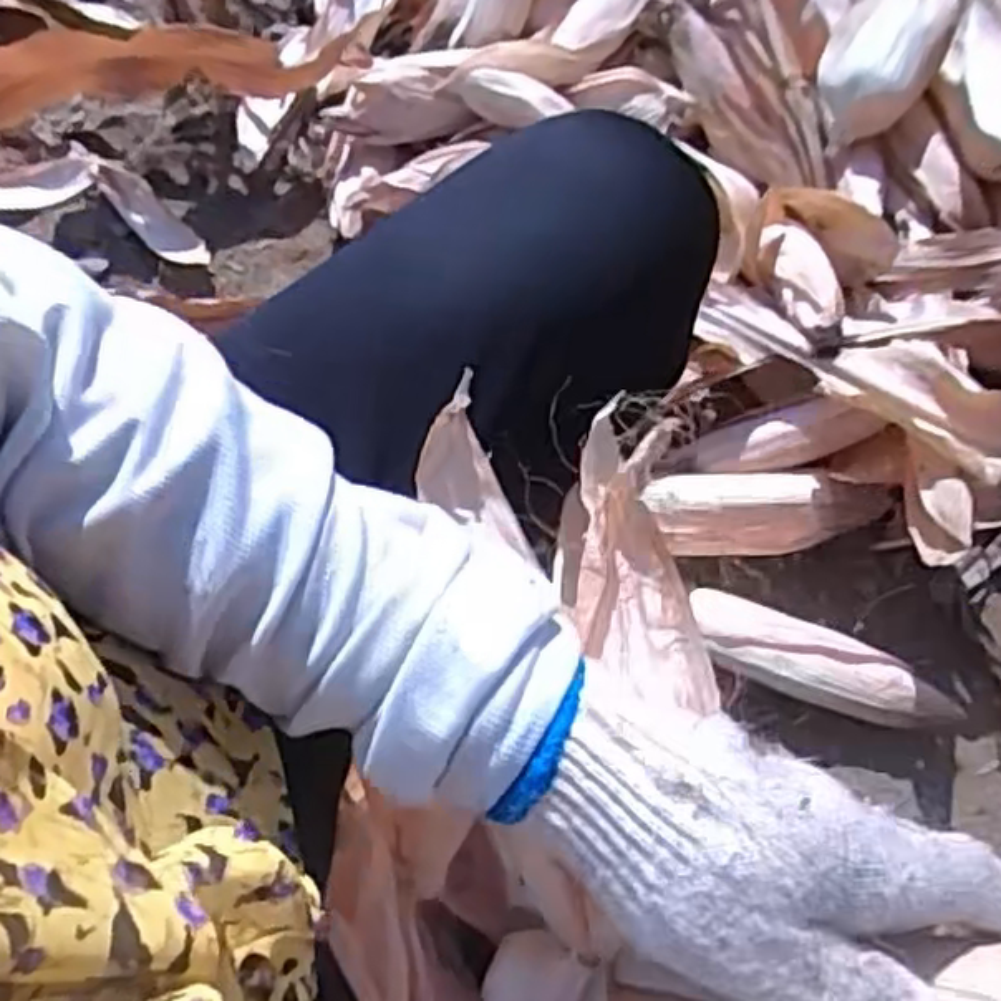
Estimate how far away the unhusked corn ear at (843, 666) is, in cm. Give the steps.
Edges: (694, 619), (965, 715)
Physical size ≈ 21.5 cm
Apparent size = √((965 − 694)² + (715 − 619)²) = 288 px
Focal length ≈ 1070 px
Distance from the camera = focal length × physical size / apparent size = 1070 × 21.5 / 288 = 79.9 cm
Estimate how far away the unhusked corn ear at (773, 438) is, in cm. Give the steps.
Edges: (663, 472), (858, 408)
Physical size ≈ 16.4 cm
Apparent size = √((858 − 663)² + (472 − 408)²) = 205 px
Distance from the camera = focal length × physical size / apparent size = 1070 × 16.4 / 205 = 85.6 cm
